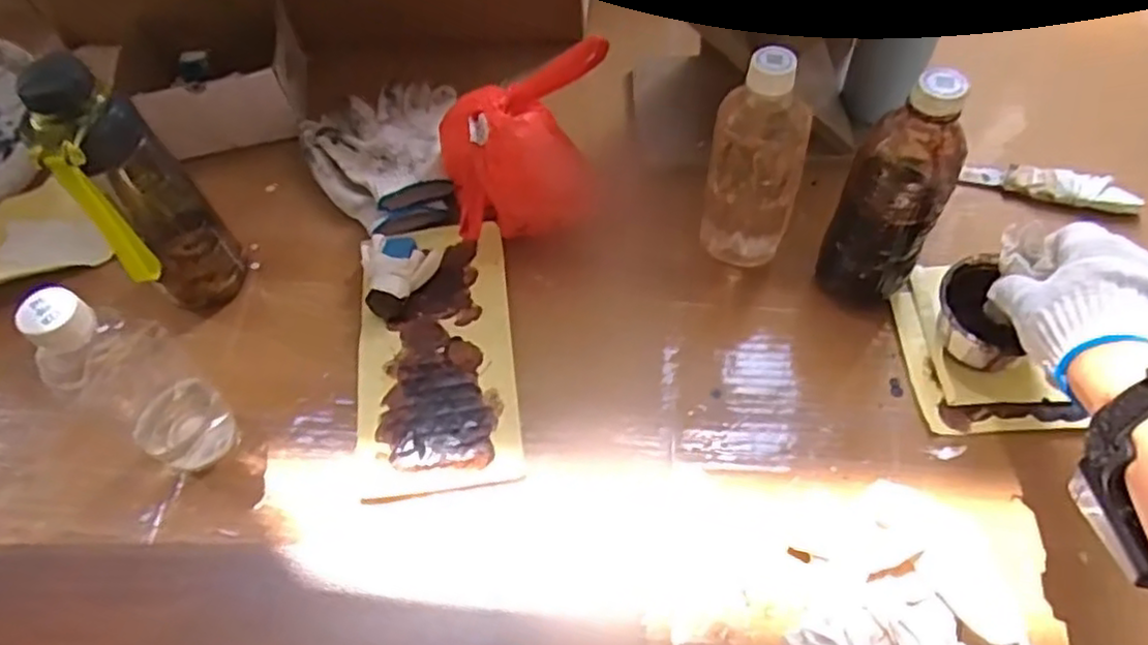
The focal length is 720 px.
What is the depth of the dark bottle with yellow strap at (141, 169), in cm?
53.5
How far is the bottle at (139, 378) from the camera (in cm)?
47.8
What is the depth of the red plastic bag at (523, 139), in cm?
60.3
